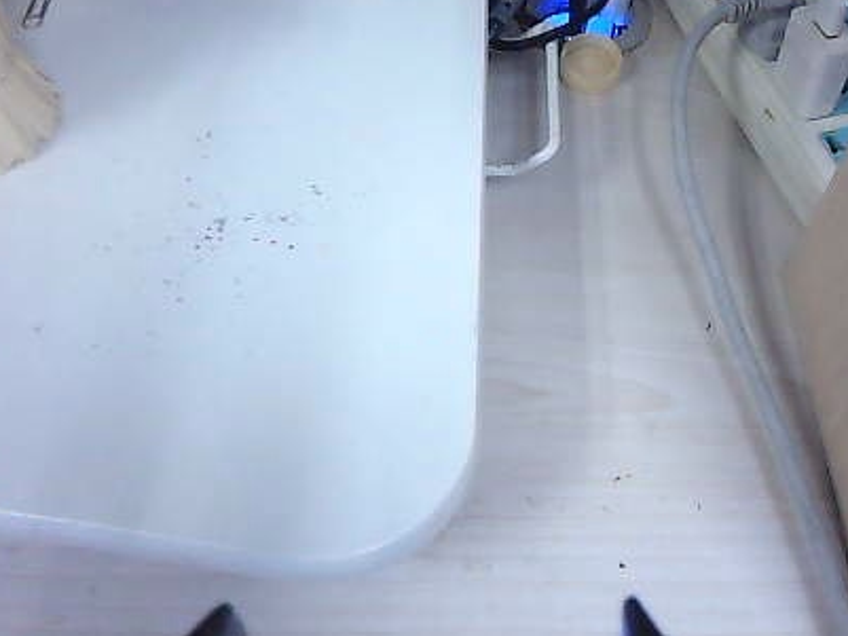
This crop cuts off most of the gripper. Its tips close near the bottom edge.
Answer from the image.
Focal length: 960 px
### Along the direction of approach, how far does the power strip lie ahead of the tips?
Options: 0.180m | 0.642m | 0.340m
0.340m

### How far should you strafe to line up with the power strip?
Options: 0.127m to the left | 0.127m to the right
0.127m to the right

